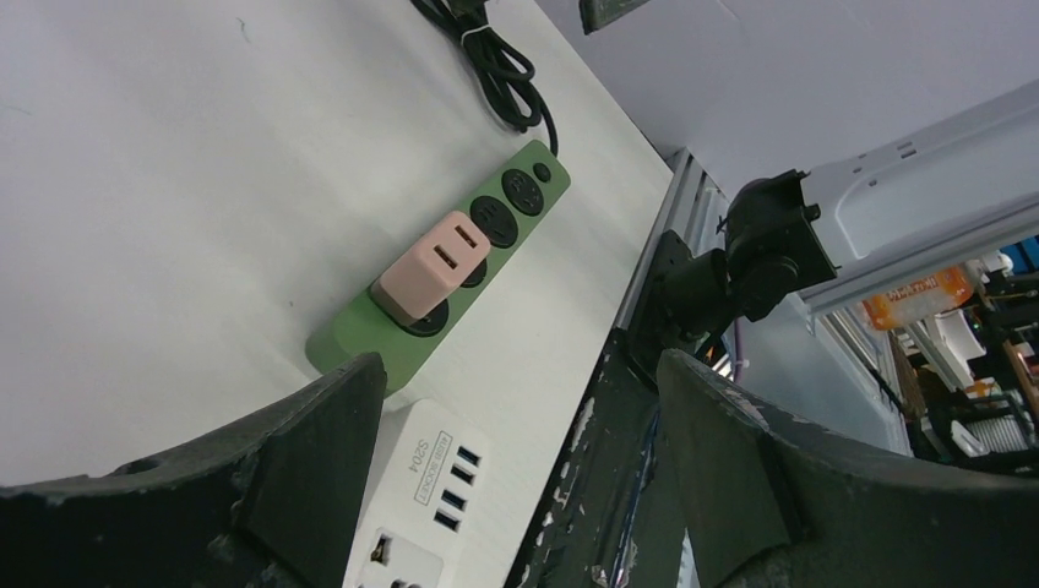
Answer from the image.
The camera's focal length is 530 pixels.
[INFO] the plug at (430, 270) physical width: 1.0 in
[INFO] true length of the plug at (430, 270): 2.3 in
[INFO] distance between the green power strip at (521, 192) and the plug at (430, 270): 6.1 in
[INFO] the plug at (430, 270) depth value: 8.7 in
